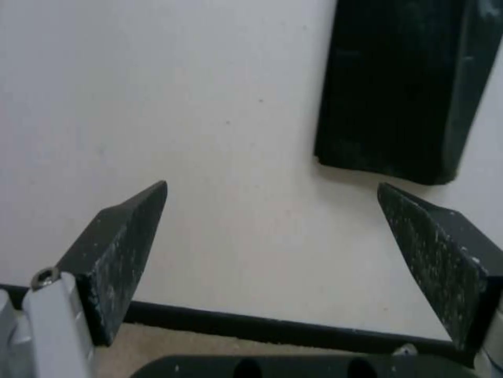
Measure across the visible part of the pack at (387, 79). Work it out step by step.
True span ≈ 26.8 cm
Edges: (326, 69), (481, 95)
Span in the image = sqrt((481 - 326)^2 + (95 - 69)^2) = 157 px
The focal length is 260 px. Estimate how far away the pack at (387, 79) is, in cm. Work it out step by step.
Depth = focal length * true span / span in the image = 260 * 26.8 / 157 = 44.4 cm
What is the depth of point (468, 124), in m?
0.451
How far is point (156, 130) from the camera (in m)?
0.505
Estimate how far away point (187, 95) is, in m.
0.481
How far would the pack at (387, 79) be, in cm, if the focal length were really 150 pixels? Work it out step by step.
Depth = focal length * true span / span in the image = 150 * 26.8 / 157 = 25.6 cm
